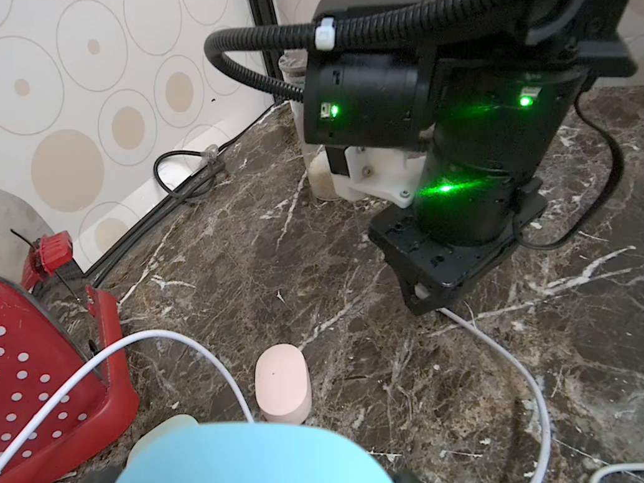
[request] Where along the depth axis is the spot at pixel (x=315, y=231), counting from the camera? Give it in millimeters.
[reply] 477 mm
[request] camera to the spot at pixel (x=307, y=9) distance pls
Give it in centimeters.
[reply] 73.4 cm
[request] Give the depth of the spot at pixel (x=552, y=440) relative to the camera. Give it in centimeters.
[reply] 27.9 cm
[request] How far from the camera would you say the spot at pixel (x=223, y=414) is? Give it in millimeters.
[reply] 326 mm
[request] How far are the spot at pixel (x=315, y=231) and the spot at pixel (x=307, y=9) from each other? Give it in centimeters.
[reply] 44.4 cm
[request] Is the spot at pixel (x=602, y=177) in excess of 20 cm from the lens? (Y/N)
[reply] Y
